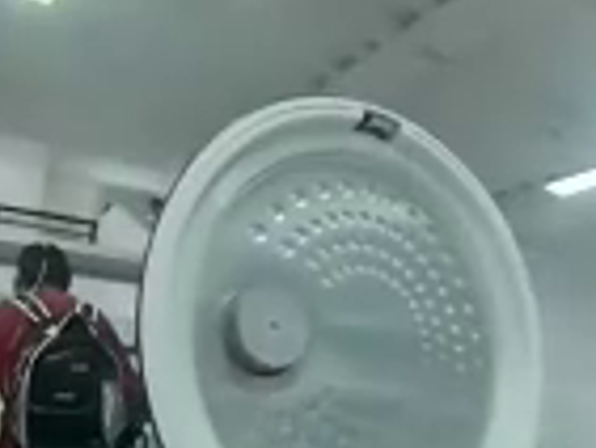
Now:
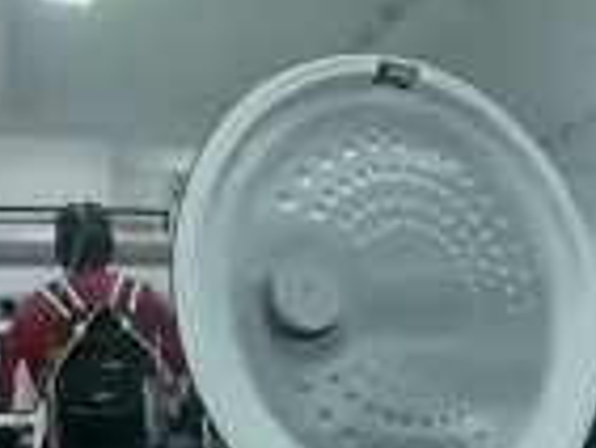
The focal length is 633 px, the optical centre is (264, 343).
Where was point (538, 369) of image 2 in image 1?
[478, 427]
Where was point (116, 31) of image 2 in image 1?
[73, 36]
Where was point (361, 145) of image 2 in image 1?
[336, 189]
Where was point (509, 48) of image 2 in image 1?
[454, 111]
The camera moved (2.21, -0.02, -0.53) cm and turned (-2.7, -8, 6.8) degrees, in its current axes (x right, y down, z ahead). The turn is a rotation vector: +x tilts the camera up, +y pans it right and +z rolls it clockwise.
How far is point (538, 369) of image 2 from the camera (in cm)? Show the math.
Same point in image 1: (478, 427)
Lens distortion: too large to triangulate
Estimated depth: about 36.9 cm
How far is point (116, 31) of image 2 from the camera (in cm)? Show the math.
Same point in image 1: (73, 36)
Lens distortion: too large to triangulate
Estimated depth: about 298.5 cm
